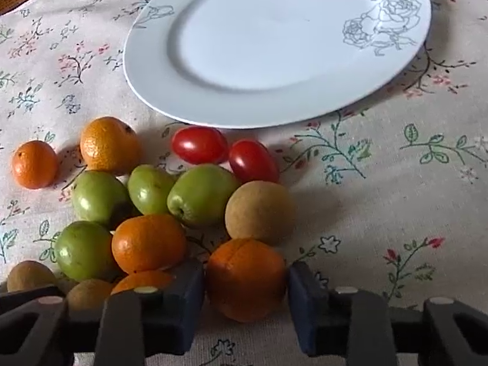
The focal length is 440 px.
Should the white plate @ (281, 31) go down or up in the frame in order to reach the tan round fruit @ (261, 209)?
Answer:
Down
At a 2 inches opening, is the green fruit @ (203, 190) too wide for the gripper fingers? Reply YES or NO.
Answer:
NO
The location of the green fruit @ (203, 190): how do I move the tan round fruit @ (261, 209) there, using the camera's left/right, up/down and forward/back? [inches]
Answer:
Left: 1.0 inches; up: 0.3 inches; forward: 0.5 inches
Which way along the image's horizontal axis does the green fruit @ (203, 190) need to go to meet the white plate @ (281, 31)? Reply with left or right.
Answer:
Right
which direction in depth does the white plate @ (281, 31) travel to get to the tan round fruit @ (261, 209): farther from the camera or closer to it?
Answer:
Closer
